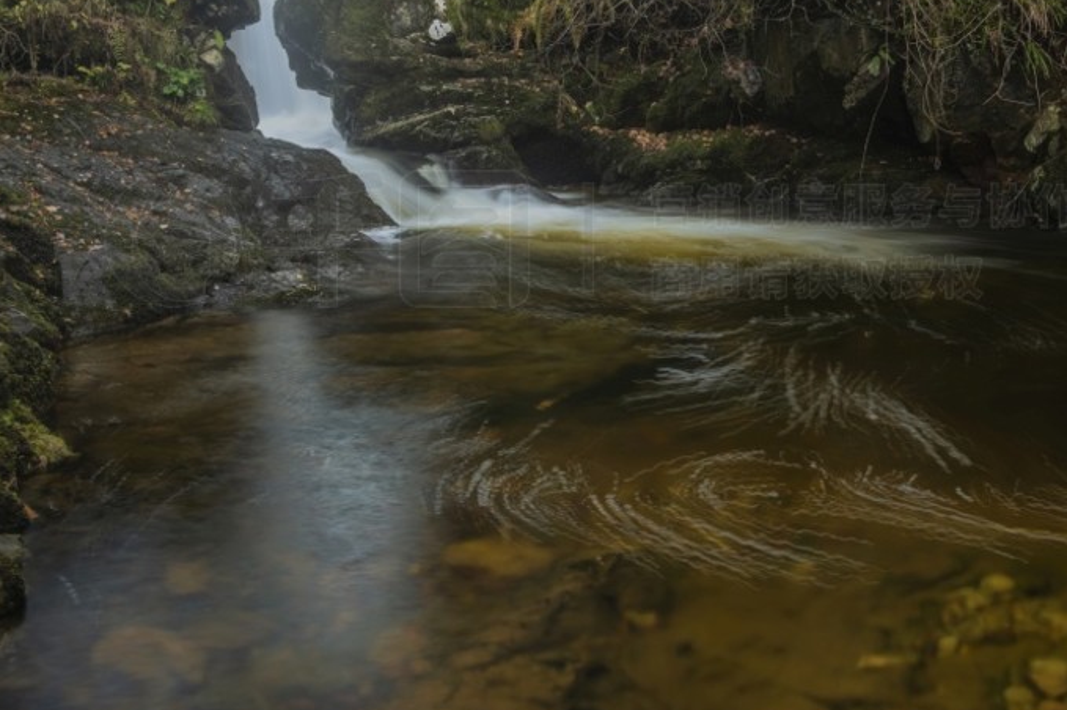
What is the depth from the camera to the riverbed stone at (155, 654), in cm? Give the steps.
Opposite edges: (93, 647), (206, 659)
Real span across the line of sight ≈ 33.8 cm
Span in pixels = √((206 - 93)² + (659 - 647)²) = 114 px
Focal length ≈ 990 px
Distance from the camera = focal length · real span / span in pixels = 990 · 33.8 / 114 = 293.5 cm
